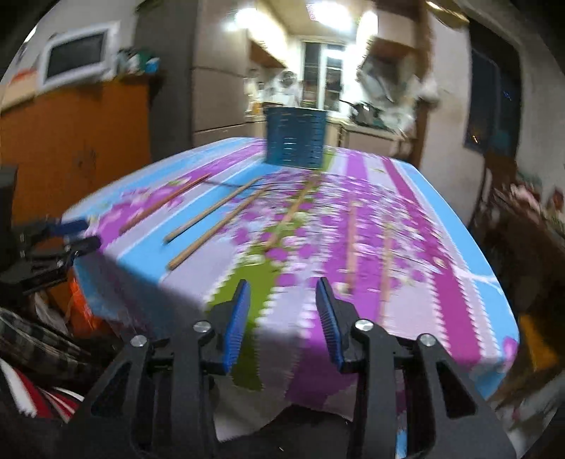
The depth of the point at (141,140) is 0.865 m.
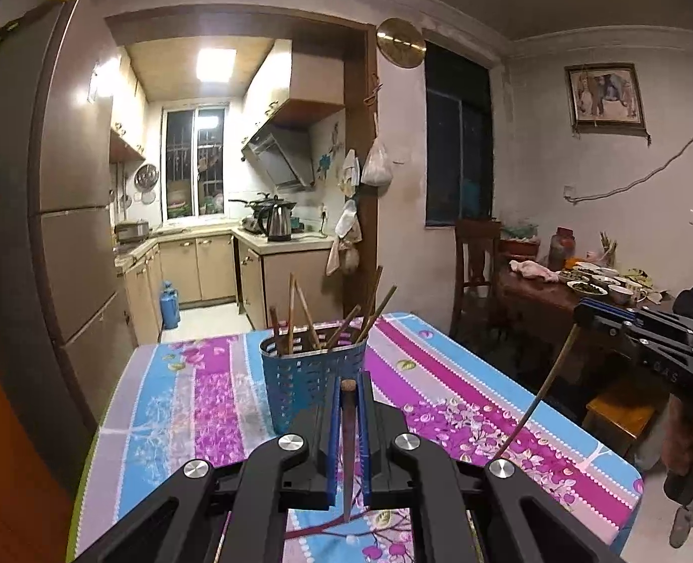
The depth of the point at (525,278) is 1.276 m.
